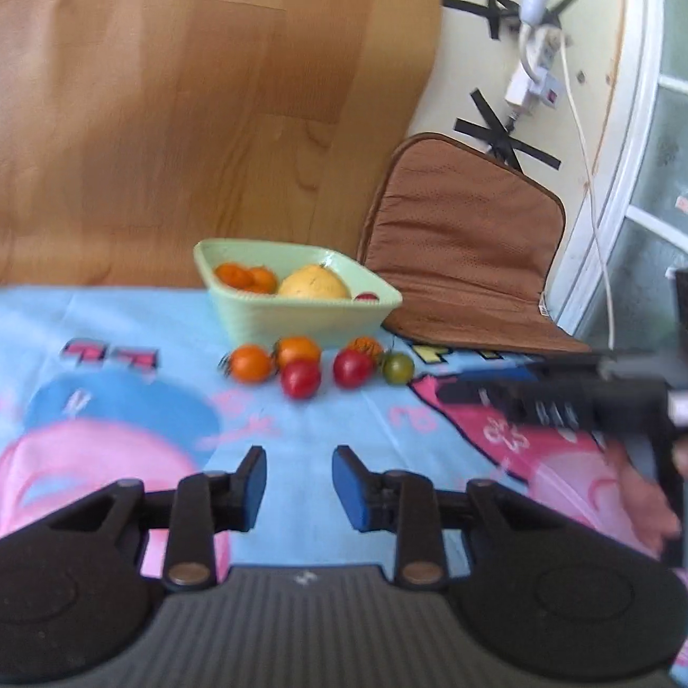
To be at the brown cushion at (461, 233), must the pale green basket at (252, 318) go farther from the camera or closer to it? Farther
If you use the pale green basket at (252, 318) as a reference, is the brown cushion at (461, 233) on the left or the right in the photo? Right
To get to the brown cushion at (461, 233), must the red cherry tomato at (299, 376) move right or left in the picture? Right
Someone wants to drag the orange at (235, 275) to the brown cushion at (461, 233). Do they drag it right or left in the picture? Right
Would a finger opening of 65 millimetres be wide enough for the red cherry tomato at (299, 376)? Yes
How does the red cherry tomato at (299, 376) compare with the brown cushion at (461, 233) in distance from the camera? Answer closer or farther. Closer
